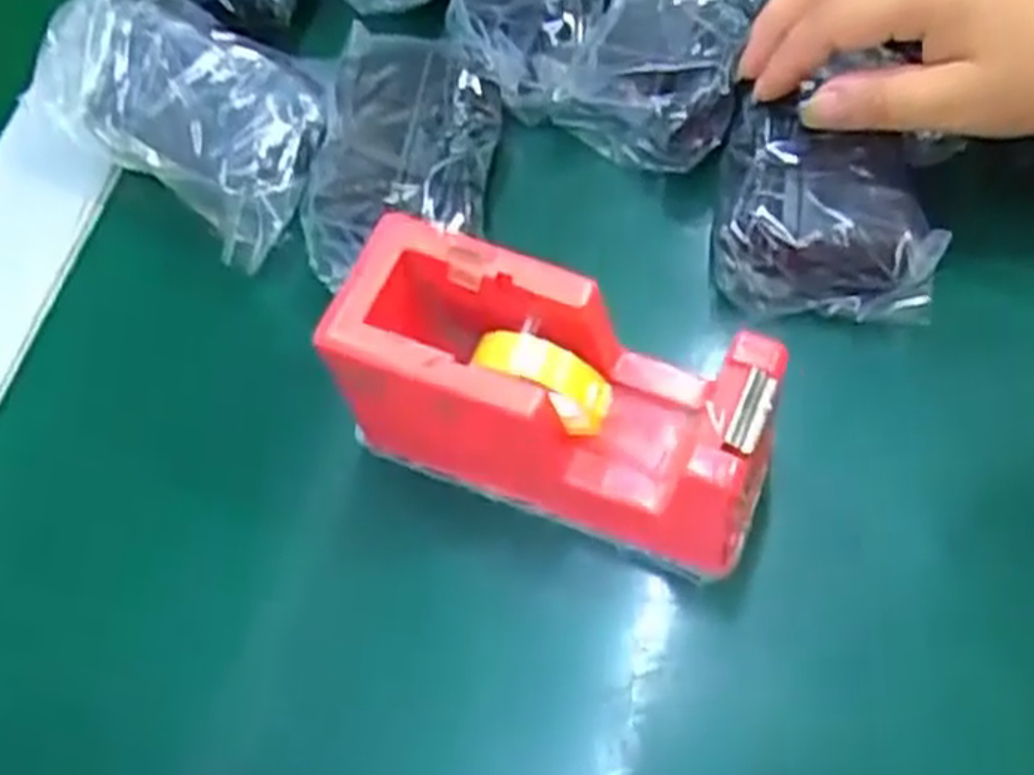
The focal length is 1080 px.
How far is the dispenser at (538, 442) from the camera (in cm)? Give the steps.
Edges: (319, 319), (768, 472)
Actual size ~ 14.6 cm
Apparent size = sqrt((768 - 319)**2 + (472 - 319)**2) = 474 px
Distance = focal length * actual size / apparent size = 1080 * 14.6 / 474 = 33.3 cm
